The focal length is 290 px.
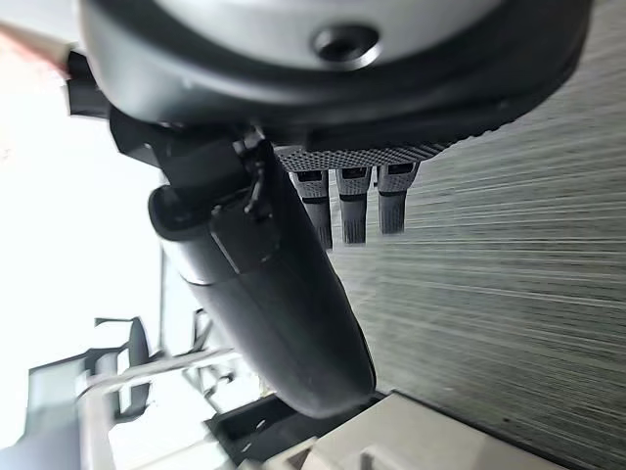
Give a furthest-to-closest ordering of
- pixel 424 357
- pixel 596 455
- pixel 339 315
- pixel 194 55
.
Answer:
pixel 424 357, pixel 596 455, pixel 339 315, pixel 194 55

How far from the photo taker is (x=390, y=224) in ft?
0.506

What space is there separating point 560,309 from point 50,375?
6.822 ft

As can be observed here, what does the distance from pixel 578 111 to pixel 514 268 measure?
0.301 m

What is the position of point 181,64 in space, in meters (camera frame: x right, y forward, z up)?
(-0.019, 0.042, 0.026)

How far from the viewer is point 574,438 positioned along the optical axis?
0.522 m

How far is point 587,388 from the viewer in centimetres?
50.9

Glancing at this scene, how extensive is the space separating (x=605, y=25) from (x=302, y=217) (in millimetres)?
738

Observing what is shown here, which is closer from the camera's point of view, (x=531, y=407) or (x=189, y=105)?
(x=189, y=105)

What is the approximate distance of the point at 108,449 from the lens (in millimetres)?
691

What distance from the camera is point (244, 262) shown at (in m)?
0.060

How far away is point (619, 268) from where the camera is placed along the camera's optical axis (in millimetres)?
474

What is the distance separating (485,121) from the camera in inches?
1.95

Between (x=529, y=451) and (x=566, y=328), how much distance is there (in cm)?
26.6

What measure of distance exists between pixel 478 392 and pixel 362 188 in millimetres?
715

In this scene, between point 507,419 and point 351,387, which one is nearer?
point 351,387

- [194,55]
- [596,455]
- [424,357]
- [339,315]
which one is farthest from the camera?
[424,357]

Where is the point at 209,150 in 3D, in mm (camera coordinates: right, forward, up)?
(-19, 54, 18)

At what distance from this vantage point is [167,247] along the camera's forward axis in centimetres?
5.7

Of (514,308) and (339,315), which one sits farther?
(514,308)

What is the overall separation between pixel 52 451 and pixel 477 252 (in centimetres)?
115.4

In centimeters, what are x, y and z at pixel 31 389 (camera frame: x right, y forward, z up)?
(-134.9, 139.6, -69.1)

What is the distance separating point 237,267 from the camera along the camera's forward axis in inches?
2.37
